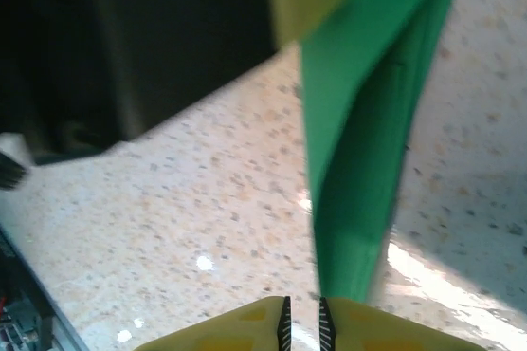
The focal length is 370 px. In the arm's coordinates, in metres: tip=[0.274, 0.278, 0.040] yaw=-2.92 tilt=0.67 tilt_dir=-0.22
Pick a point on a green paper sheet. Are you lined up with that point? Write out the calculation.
Green paper sheet: at (367, 59)
Where the gripper would land if lowered straight down: (366, 267)
Offset right in the image: about 0.000 m
Offset up in the image: about 0.065 m
Image right, in the arm's axes = (cos(yaw), sin(yaw)) = (cos(-2.92), sin(-2.92)) = (-0.976, -0.220)
Image up, in the arm's axes = (-sin(yaw), cos(yaw)) = (0.220, -0.976)
Move = offset right * image right + offset up * image up = 0.000 * (-0.976, -0.220) + 0.065 * (0.220, -0.976) = (0.014, -0.063) m
Target = tip + move = (0.274, 0.278) + (0.014, -0.063) = (0.288, 0.215) m
Distance to move = sqrt(0.014^2 + (-0.063)^2) = 0.065 m
Lined up (within 0.02 m)? 0.065 >= 0.02, so no
